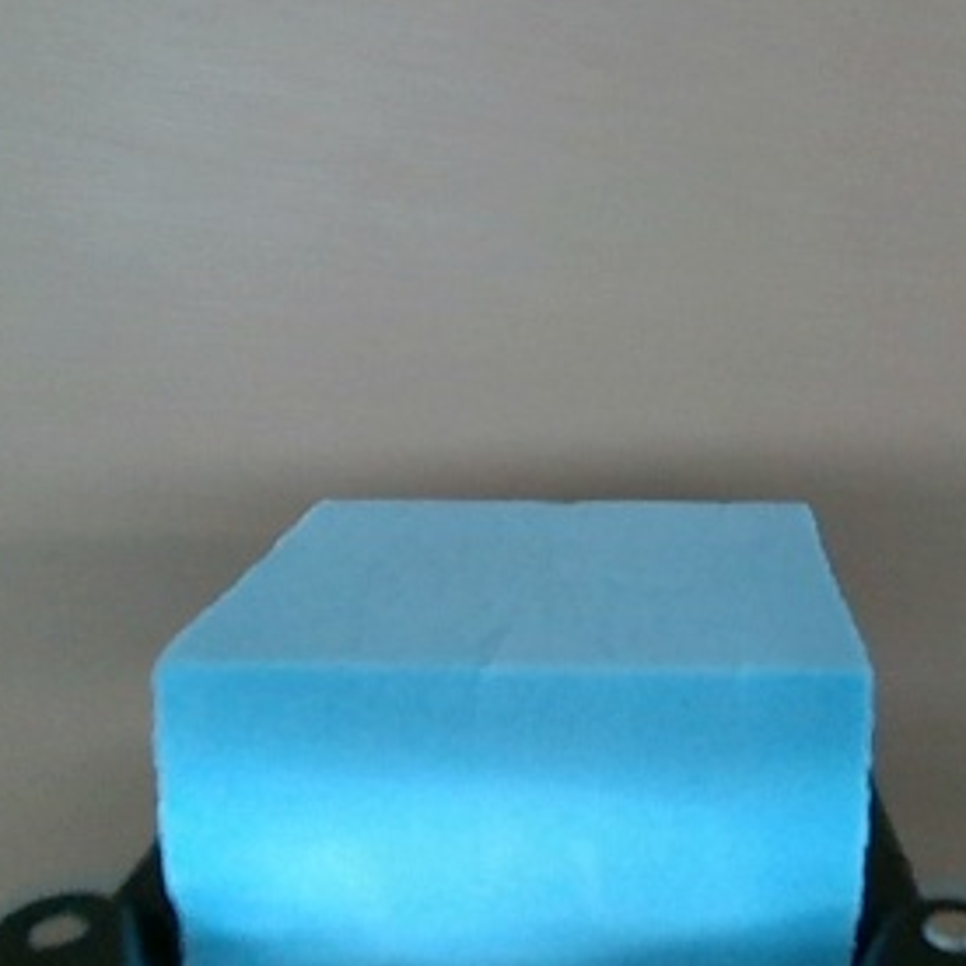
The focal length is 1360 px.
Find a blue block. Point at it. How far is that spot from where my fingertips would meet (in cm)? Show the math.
Where the fingertips would meet: pixel (545, 797), depth ≈ 16.4 cm
Blue block: pixel (516, 768), depth ≈ 12.2 cm
Forward = object depth - fingertip depth = 12.2 - 16.4 = -4.2 cm
Right of the fingertips ≈ 0.0 cm
Down from the fingertips ≈ -1.9 cm
Distance = √(forward² + right² + down²) = √((-4.2)² + 0.0² + (-1.9)²) = 4.6 cm
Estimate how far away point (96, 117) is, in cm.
24.1
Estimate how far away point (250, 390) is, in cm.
24.4
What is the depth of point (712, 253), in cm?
25.4
